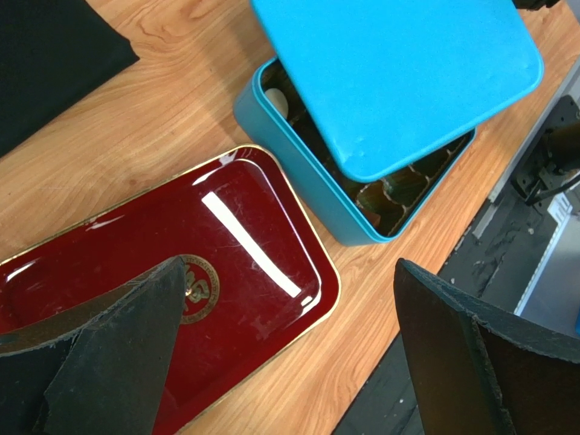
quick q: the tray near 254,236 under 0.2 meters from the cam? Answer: No.
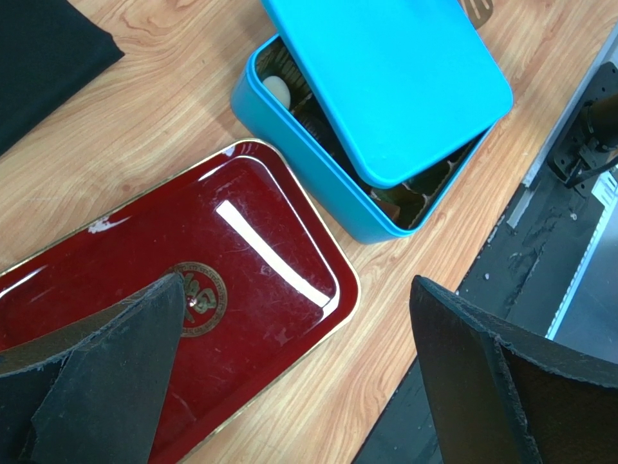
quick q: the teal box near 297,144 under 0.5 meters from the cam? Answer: Yes.
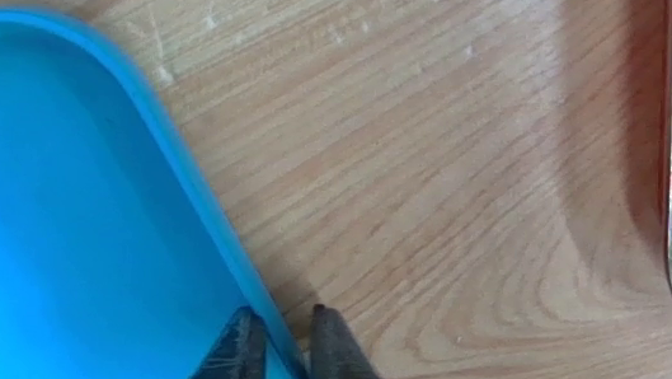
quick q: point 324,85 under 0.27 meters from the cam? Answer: Yes.
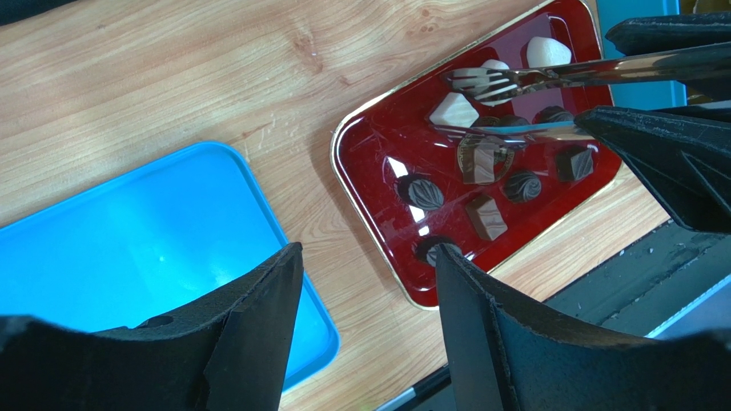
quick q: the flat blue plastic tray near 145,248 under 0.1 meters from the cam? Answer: No.
